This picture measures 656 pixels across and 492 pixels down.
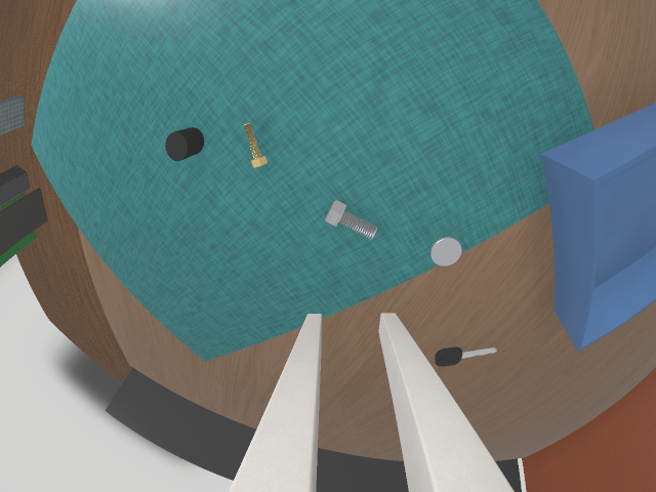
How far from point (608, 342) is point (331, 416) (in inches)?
14.40

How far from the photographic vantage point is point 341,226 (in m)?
0.15

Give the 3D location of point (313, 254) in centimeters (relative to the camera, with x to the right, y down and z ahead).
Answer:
(-0.9, 0.5, 16.2)

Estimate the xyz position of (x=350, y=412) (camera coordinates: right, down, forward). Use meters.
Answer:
(0.027, 0.204, 0.276)

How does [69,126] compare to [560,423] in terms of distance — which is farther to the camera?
[560,423]

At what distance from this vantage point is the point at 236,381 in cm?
28.0

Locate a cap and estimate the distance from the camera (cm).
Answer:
[185, 144], 11.9 cm

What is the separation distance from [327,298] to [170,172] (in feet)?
0.45

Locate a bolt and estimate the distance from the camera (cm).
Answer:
[349,220], 13.6 cm

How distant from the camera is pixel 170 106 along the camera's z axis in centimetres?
12.4

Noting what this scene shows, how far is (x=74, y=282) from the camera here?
1656mm

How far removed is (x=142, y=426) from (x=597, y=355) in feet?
2.36

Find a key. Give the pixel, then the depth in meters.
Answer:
(457, 355), 0.188 meters

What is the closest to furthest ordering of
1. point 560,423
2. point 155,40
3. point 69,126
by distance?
point 155,40
point 69,126
point 560,423

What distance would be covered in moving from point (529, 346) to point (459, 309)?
10.4 cm

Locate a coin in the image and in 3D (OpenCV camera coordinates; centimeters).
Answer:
(446, 251), at (7.0, 0.3, 14.4)

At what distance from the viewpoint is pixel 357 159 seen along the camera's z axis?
12.8cm

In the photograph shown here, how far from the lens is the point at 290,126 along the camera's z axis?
4.88 inches

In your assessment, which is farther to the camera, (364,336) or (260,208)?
(364,336)

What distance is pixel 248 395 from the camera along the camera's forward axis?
11.66 inches

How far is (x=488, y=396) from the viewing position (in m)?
0.23
